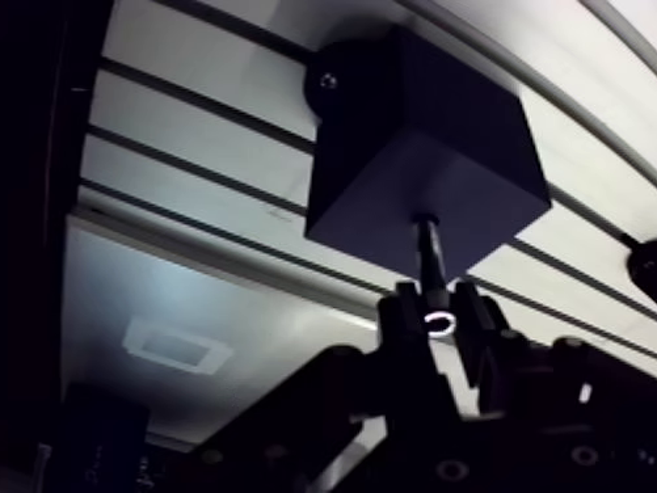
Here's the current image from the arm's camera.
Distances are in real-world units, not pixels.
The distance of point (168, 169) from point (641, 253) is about thirty-two centimetres.
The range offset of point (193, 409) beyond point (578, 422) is fifty-two centimetres.
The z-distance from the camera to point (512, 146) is nineteen centimetres.
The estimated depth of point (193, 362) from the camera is forty-nine centimetres.
